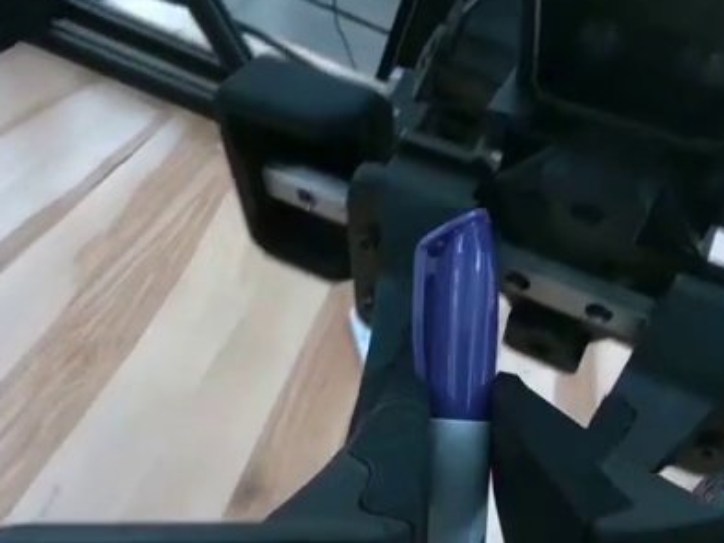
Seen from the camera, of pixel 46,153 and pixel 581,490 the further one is pixel 46,153.
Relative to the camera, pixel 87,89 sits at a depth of 19.8 inches.
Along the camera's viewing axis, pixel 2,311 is 13.6 inches out.
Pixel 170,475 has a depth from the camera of 12.0 inches.
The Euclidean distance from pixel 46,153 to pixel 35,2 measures 6.0 inches.
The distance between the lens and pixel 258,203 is 6.6 inches.
